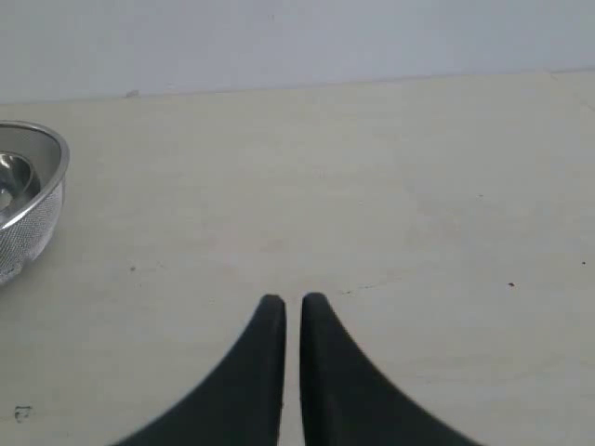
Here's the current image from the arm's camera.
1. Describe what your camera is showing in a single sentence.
My two dark gripper fingers point over a mostly empty, pale wooden table with a few small dark marks, and a silver mesh bowl is partly in view at the left edge.
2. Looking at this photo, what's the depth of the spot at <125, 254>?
The camera is 0.403 m from the spot at <125, 254>.
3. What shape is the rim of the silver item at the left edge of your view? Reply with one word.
Round
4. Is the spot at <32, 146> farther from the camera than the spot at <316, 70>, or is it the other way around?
I'd go with the spot at <316, 70>.
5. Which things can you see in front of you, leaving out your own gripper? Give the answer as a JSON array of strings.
["silver mesh bowl", "table"]
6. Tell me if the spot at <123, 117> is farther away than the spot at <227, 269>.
Yep
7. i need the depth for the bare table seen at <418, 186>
I'd estimate 0.464 m.
